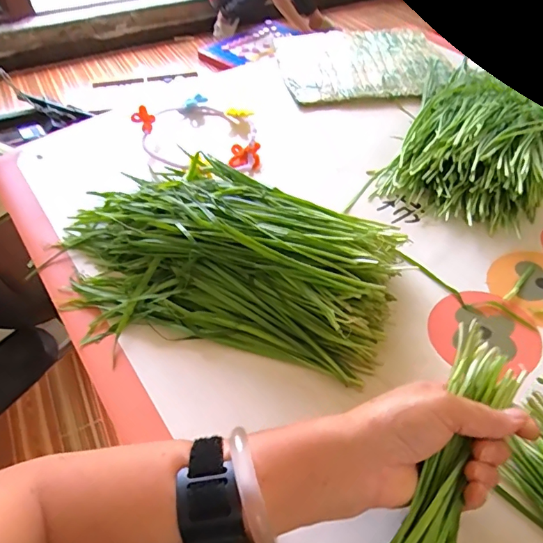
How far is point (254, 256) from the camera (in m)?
0.40
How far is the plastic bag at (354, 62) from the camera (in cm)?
77.6
